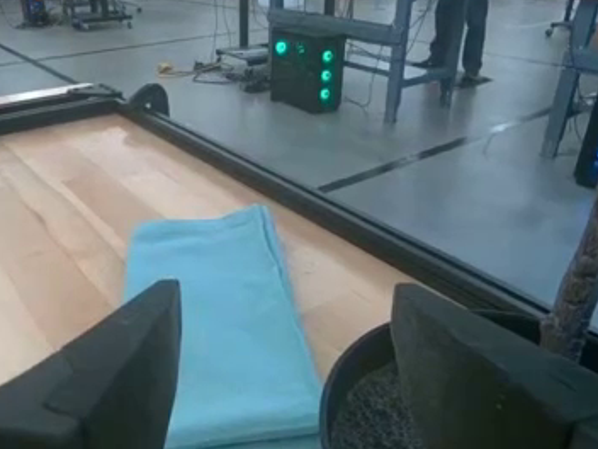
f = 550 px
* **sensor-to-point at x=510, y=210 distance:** 255.0 centimeters
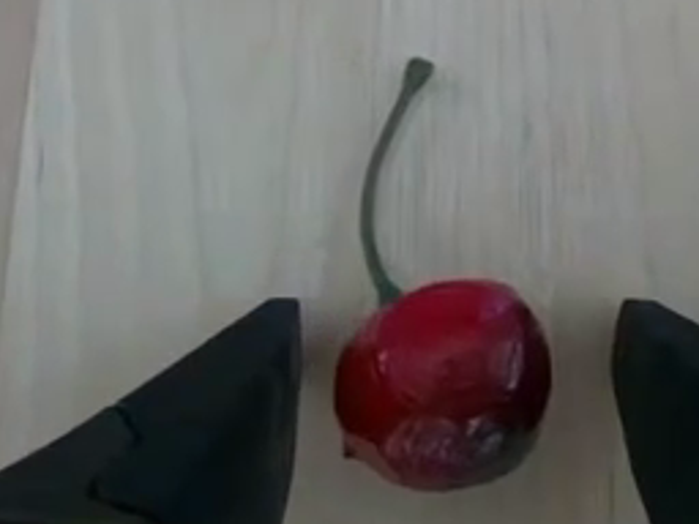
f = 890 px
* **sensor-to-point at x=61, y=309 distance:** 12.4 centimeters
